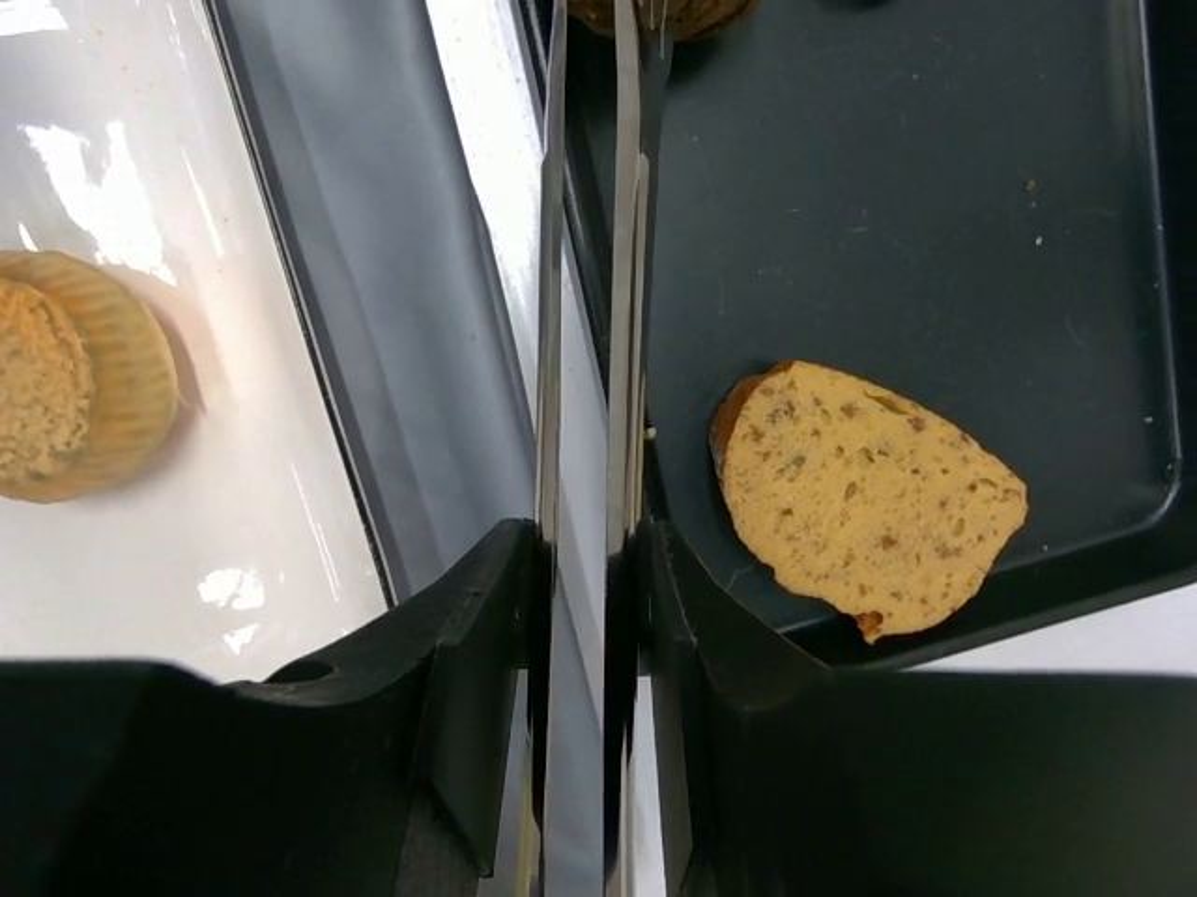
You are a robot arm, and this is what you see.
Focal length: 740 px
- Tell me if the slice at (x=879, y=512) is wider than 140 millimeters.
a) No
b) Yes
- a
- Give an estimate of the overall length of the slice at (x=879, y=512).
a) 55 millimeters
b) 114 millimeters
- b
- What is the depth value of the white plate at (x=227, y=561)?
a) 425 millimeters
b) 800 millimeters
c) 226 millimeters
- c
